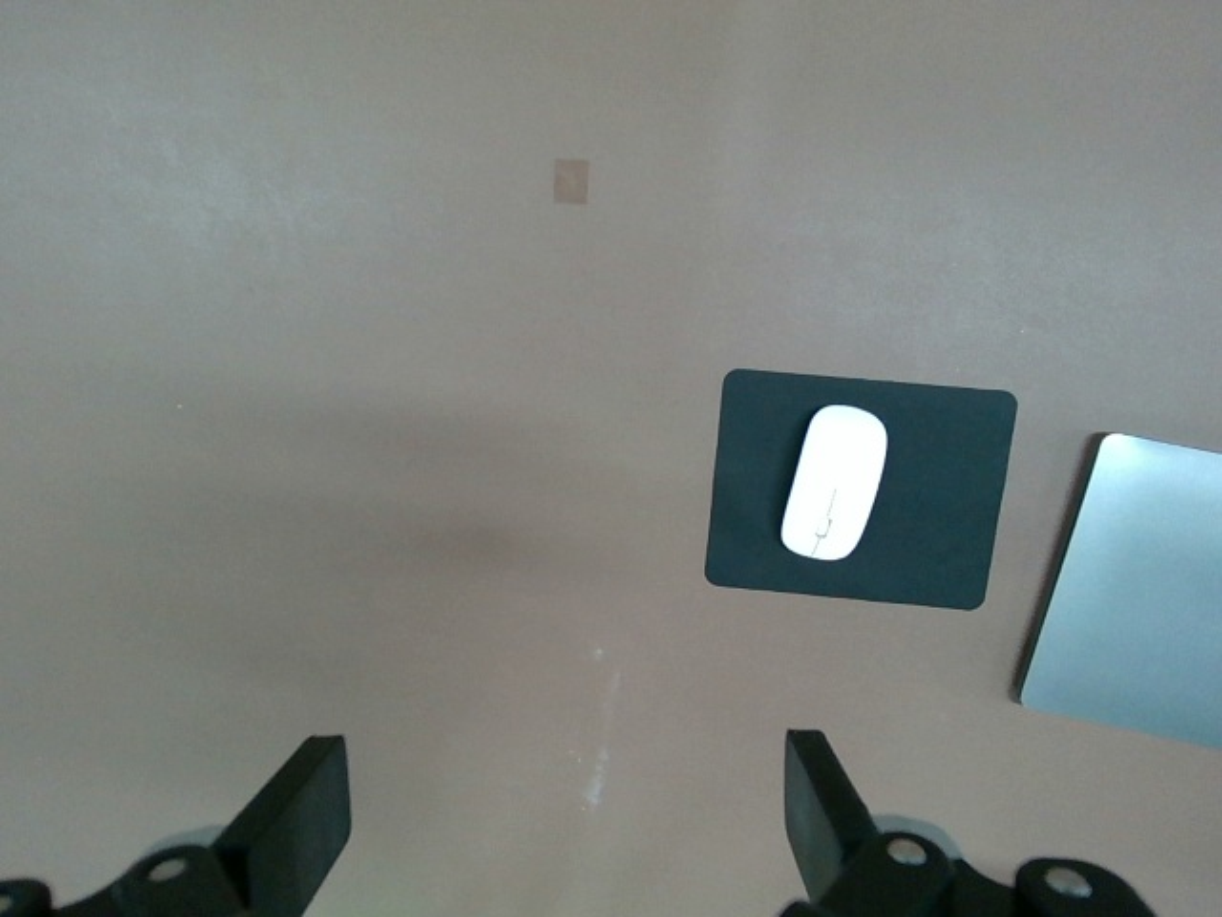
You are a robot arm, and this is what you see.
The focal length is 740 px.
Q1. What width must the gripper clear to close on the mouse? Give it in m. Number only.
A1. 0.058

